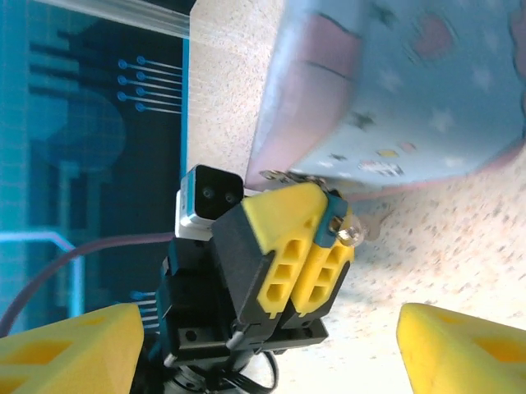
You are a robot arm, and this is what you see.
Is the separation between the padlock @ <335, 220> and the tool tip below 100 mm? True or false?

True.

